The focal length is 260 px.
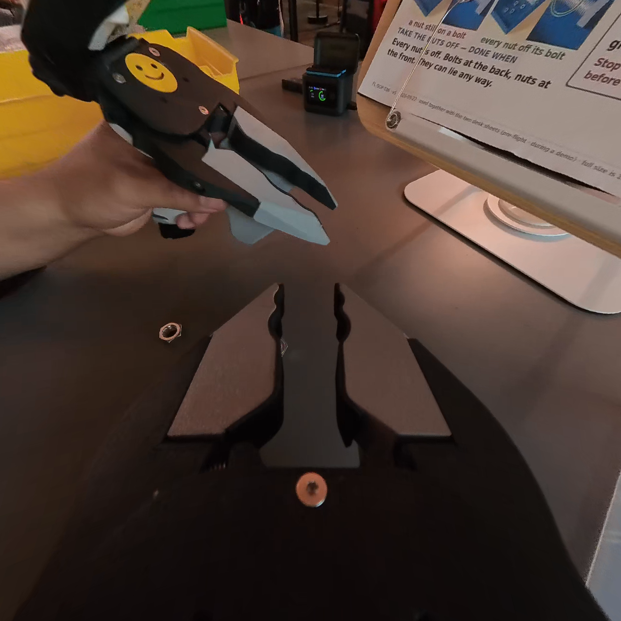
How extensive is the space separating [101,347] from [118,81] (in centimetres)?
17.3

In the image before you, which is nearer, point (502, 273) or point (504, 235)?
point (502, 273)

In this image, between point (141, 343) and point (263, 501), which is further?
point (141, 343)

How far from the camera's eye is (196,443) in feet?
0.202

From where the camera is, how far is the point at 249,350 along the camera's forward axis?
0.088 metres

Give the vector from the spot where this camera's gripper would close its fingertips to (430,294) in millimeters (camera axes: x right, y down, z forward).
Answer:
(103, 0, 70)

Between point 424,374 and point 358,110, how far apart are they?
0.267 meters

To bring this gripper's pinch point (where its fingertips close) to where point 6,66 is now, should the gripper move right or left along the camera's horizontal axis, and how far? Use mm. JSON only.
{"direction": "left", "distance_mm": 380}

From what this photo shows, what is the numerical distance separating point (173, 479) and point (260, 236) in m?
0.182

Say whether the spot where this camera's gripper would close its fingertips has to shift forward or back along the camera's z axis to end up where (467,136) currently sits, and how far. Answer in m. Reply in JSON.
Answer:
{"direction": "forward", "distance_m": 0.029}

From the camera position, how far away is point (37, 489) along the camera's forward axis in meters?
0.149

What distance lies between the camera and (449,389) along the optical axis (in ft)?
0.248

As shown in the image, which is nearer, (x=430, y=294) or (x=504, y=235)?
(x=430, y=294)

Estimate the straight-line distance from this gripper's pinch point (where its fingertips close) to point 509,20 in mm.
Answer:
211

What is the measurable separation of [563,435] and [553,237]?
0.193 meters

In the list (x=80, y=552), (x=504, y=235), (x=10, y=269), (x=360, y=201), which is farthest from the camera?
(x=360, y=201)

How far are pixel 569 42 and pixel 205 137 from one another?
21.7 centimetres

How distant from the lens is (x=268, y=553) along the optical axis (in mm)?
42

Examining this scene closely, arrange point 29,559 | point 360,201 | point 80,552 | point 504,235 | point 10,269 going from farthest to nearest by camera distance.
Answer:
point 360,201 → point 504,235 → point 10,269 → point 29,559 → point 80,552

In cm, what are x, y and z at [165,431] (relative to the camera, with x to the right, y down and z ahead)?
(-3.5, 3.0, 6.4)

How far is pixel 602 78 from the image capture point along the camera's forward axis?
14.1 centimetres

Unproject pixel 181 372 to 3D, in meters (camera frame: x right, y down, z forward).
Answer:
(-0.039, 0.019, 0.080)

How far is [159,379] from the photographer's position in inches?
7.31

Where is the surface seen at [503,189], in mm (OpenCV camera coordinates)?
(127, -79, 171)

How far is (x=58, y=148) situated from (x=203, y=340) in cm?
32.4

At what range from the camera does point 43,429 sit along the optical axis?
0.550 feet

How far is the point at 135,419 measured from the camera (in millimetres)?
66
